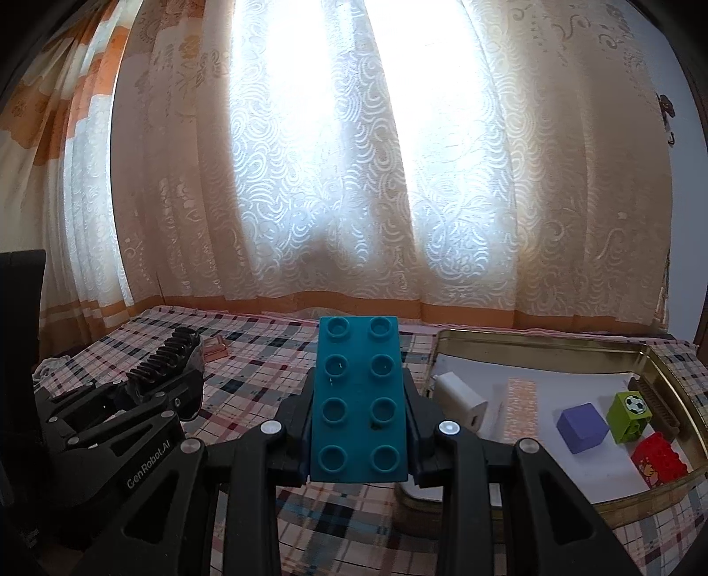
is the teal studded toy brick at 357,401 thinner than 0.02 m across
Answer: nope
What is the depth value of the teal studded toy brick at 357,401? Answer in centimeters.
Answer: 8.8
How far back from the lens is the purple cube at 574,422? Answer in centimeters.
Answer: 15.7
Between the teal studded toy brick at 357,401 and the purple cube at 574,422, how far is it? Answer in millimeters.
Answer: 205
